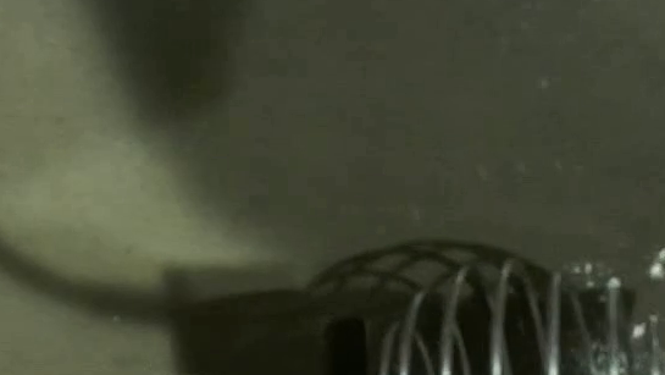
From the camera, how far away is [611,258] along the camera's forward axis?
0.178m

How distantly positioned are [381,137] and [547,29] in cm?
3.5

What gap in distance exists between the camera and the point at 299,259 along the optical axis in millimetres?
180

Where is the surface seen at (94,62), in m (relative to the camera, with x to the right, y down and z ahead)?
(-0.042, -0.021, 0.162)

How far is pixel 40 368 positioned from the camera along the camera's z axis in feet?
0.631

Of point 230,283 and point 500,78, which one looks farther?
point 230,283

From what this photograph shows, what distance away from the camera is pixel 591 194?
0.172m

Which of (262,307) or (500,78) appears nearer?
(500,78)

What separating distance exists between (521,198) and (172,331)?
77mm

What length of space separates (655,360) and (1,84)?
143 mm

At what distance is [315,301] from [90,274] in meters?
0.046

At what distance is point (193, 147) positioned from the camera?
0.555ft

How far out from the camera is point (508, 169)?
170mm

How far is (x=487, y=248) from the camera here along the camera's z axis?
178mm

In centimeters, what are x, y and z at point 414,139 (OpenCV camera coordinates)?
(1.5, -0.9, 16.8)

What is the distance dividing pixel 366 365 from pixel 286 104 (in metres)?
0.051

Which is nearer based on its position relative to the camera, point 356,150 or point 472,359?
point 356,150

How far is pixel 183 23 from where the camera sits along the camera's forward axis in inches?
6.27

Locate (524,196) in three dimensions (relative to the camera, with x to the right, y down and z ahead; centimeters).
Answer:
(3.7, 0.2, 17.3)

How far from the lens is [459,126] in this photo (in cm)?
16.7
